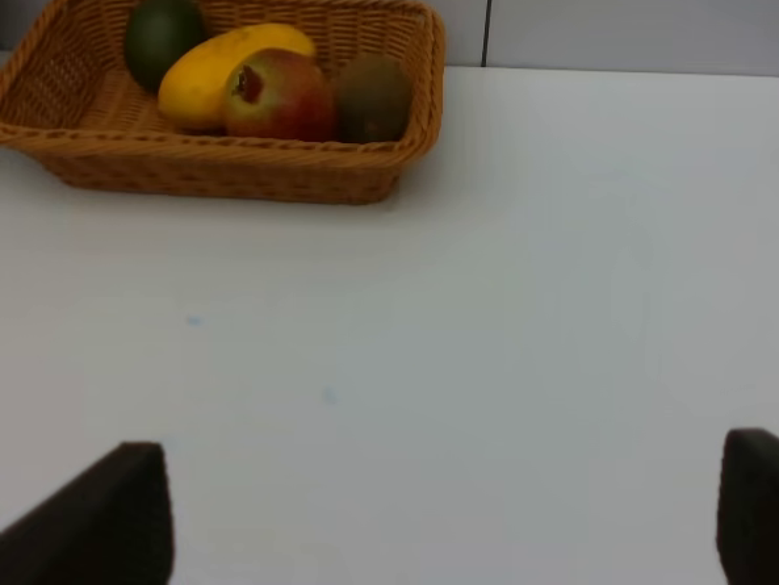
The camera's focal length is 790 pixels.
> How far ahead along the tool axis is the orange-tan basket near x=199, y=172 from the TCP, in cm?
Approx. 41.4 centimetres.
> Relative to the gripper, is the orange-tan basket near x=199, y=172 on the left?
Yes.
